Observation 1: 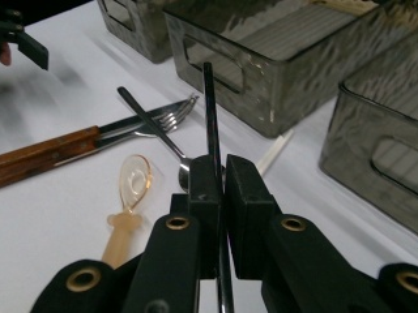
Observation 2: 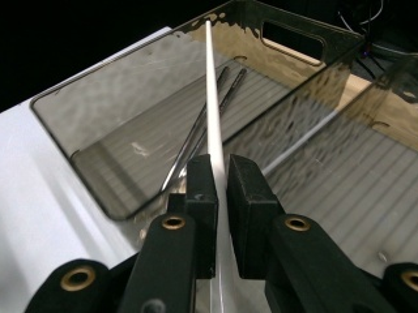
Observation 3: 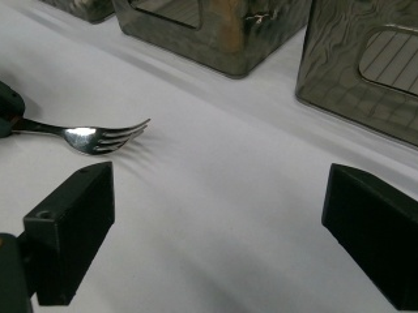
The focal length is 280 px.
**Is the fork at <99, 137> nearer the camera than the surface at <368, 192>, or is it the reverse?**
The surface at <368, 192>.

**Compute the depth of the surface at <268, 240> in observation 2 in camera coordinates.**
2.9 inches.

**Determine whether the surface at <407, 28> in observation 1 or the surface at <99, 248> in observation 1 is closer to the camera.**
The surface at <99, 248> in observation 1.

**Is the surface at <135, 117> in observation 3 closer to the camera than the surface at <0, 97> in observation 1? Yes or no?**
Yes.

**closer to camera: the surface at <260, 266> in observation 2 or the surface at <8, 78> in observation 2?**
The surface at <260, 266> in observation 2.

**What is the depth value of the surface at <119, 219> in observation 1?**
7.9 inches.

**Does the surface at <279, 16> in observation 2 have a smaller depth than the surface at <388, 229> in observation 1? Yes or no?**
No.

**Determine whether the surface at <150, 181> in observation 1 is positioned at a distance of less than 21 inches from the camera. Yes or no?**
Yes.

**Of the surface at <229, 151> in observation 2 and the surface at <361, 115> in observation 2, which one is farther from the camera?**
The surface at <361, 115> in observation 2.

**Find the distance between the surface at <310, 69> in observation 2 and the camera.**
12.5 inches.

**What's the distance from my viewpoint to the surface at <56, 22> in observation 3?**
12.2 inches.

